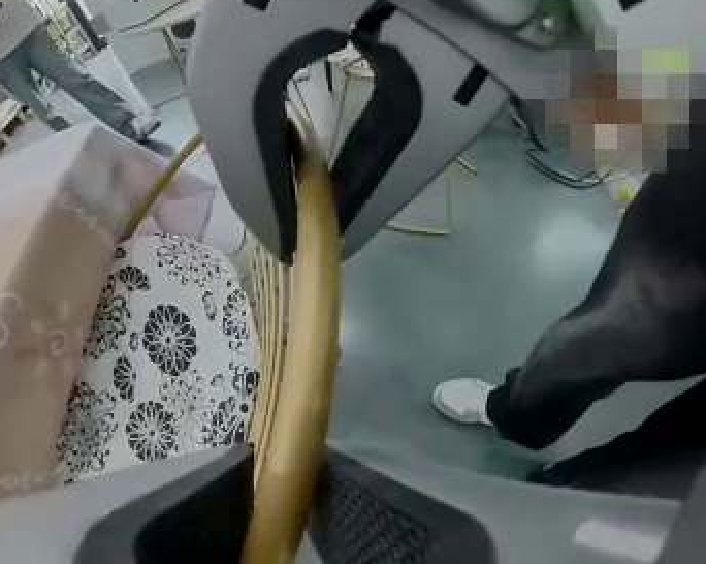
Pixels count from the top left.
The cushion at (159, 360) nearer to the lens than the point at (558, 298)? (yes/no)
Yes
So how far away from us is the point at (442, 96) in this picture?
9.1 centimetres
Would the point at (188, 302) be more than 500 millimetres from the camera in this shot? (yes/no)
No
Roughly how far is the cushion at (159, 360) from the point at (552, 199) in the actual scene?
131.1 centimetres
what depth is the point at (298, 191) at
11.2 centimetres
